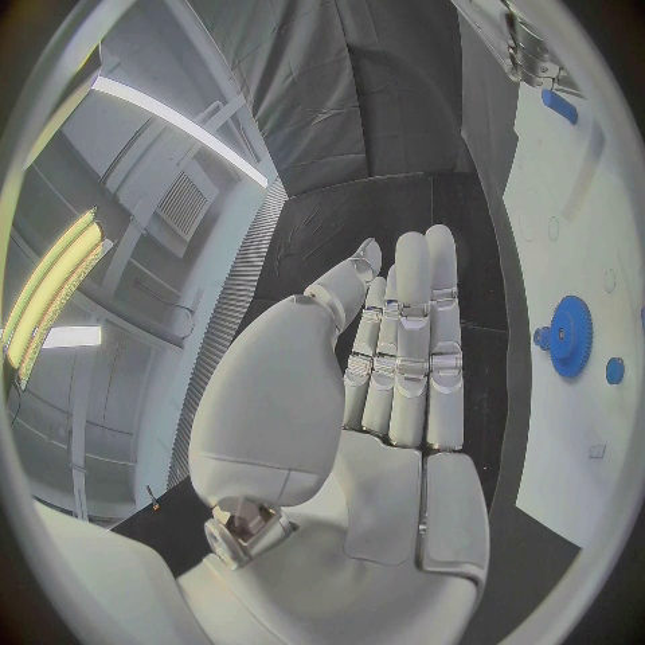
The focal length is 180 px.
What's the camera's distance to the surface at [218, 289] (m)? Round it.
1.50 m
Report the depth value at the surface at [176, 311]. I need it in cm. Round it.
160 cm
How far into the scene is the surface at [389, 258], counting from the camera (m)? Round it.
0.84 m
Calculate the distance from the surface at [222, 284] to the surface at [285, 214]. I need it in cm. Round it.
77 cm
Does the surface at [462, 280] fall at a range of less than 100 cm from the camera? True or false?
true
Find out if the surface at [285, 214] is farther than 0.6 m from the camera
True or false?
true
